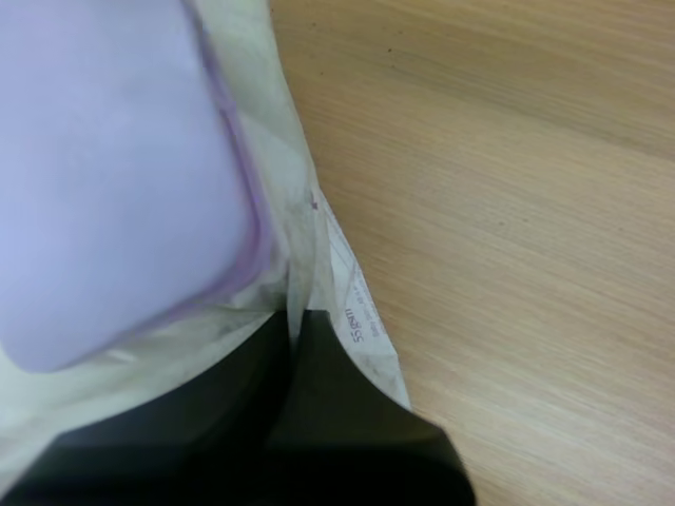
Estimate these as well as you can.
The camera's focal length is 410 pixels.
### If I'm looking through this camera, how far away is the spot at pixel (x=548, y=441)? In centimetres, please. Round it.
roughly 13 cm

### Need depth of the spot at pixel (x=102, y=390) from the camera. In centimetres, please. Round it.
roughly 15 cm

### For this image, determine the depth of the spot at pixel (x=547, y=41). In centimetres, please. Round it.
roughly 20 cm

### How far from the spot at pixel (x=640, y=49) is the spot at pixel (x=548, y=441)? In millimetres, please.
roughly 184 mm

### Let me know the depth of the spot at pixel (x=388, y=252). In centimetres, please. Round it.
roughly 16 cm

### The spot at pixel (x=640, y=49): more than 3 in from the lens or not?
yes

